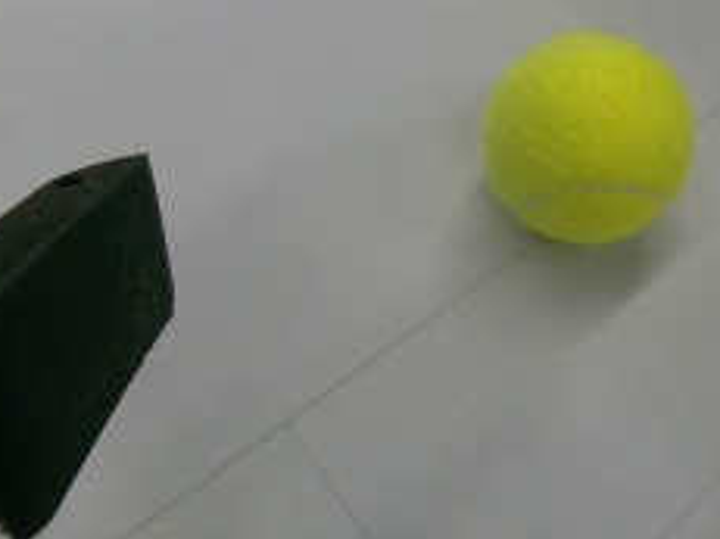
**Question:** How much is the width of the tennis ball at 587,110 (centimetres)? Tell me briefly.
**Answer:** Measured across, the tennis ball at 587,110 comes to 6.1 centimetres.

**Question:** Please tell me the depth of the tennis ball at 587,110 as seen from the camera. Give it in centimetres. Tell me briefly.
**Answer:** The camera is separated from the tennis ball at 587,110 by 18.7 centimetres.

